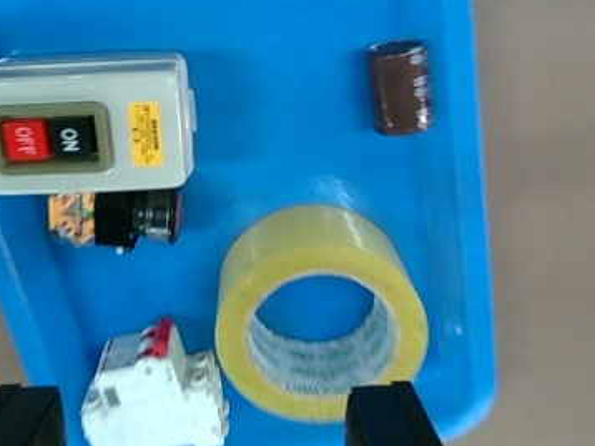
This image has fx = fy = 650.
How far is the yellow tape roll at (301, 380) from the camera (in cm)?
34.1
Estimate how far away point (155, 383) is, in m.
0.359
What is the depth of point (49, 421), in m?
0.134
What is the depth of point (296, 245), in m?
0.321
